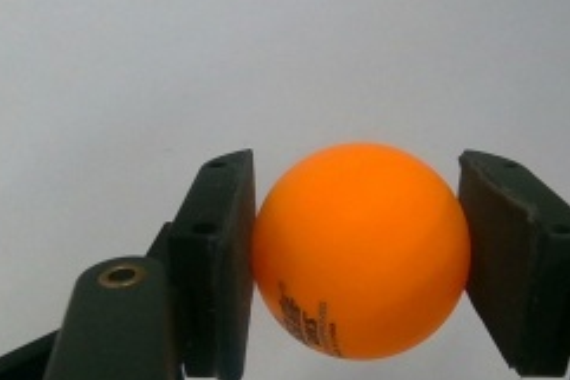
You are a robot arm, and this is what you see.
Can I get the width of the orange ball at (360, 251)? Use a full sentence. The orange ball at (360, 251) has a width of 0.045 metres.
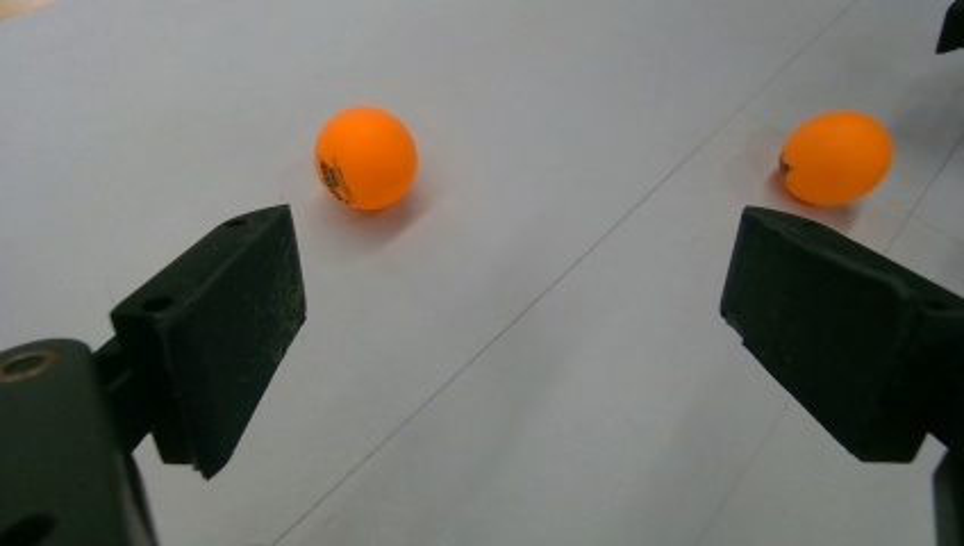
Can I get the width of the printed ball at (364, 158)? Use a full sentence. The printed ball at (364, 158) has a width of 0.039 metres.
